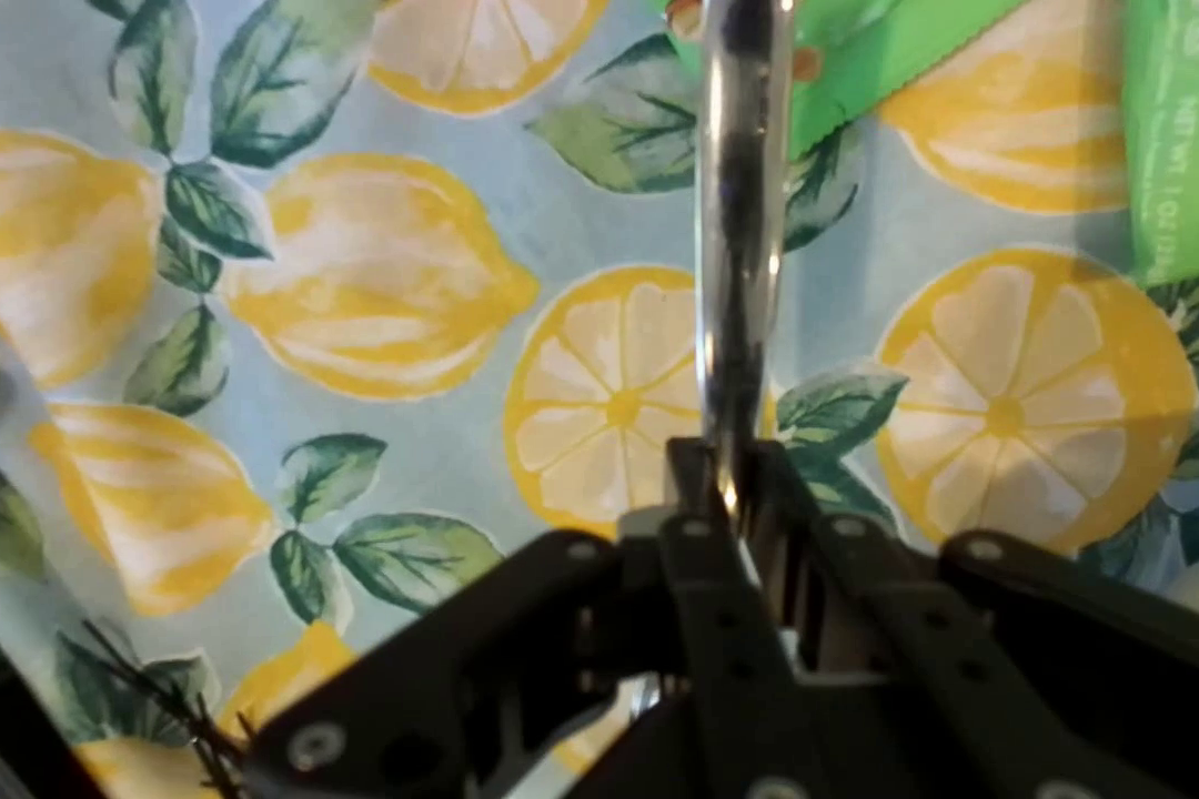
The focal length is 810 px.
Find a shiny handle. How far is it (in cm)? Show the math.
Position in the image: (726, 397)
Opposite edges: (698, 258), (779, 262)
Span in pixels = √((779 − 698)² + (262 − 258)²) = 81 px
True span ≈ 1.6 cm
Depth = focal length × true span ÷ span in pixels = 810 × 1.6 ÷ 81 = 16.0 cm
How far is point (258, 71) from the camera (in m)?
0.214
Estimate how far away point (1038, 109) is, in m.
0.186
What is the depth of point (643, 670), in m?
0.126
